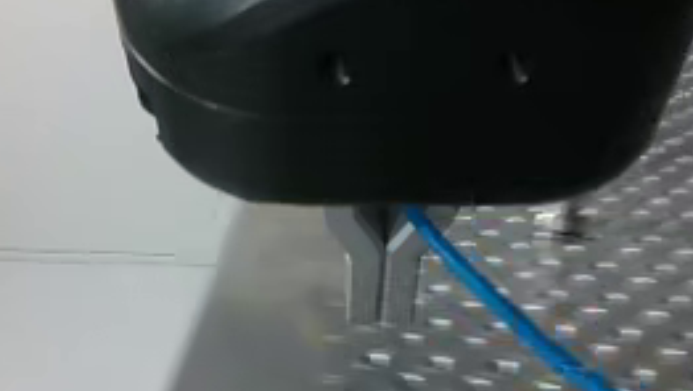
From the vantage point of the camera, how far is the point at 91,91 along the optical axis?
1345mm

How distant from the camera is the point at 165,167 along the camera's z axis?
4.609ft

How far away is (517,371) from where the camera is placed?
247mm

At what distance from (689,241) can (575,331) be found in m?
0.079

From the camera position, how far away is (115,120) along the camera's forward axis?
1368 mm

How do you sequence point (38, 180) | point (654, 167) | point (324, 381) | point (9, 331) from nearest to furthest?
point (324, 381) → point (654, 167) → point (9, 331) → point (38, 180)

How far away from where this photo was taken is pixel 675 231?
31.9cm

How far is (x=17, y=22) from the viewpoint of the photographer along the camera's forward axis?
50.98 inches

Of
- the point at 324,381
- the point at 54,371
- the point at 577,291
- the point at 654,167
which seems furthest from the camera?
the point at 54,371

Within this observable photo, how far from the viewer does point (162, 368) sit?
1263mm

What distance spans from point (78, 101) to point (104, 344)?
1.346 ft

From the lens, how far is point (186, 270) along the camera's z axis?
4.926 feet

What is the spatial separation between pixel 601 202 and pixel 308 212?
123 mm

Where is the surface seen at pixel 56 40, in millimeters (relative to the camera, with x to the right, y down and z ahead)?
(-464, -247, 1304)

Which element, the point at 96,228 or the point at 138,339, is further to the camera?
the point at 96,228

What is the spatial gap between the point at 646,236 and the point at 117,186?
1235 millimetres

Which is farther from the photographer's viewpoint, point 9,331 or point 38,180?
point 38,180

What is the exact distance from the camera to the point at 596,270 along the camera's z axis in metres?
0.296

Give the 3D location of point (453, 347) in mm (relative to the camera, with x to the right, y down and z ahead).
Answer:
(35, 49, 257)

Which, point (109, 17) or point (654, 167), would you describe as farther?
point (109, 17)

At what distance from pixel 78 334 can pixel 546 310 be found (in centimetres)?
120.5

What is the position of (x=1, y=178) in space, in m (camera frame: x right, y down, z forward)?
(-0.625, -0.031, 1.449)

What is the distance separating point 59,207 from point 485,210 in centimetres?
127.5
